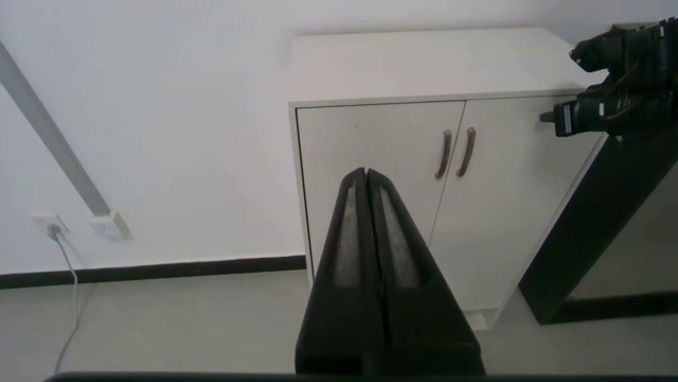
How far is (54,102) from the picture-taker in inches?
30.92

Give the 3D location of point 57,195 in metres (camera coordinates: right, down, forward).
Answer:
(-0.782, 0.004, 0.966)

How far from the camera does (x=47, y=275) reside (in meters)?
1.192

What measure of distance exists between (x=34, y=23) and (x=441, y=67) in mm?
780

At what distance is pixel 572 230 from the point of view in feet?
2.977

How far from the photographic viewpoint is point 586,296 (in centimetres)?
103.0

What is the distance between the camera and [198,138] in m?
0.871

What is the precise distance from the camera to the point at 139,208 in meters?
1.013

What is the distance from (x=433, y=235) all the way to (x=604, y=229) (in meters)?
0.423

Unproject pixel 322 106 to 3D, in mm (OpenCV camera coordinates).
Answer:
(-23, -126, 502)

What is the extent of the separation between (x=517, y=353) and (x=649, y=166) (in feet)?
2.175

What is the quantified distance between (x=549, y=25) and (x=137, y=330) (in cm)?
141.5

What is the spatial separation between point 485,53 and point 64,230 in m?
1.237

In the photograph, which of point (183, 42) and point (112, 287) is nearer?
point (183, 42)

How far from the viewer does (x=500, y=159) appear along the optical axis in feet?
2.013

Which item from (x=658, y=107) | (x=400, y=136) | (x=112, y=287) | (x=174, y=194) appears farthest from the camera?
(x=112, y=287)

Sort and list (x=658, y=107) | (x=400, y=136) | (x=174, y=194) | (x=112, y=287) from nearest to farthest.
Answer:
(x=658, y=107) → (x=400, y=136) → (x=174, y=194) → (x=112, y=287)

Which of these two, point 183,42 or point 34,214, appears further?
point 34,214

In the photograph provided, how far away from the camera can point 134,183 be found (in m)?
0.949

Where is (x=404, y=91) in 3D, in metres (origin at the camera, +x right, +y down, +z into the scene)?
(0.097, -0.152, 0.517)

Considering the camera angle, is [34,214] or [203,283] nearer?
[34,214]

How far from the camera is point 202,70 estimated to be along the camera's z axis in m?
0.761

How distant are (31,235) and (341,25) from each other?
3.653 ft
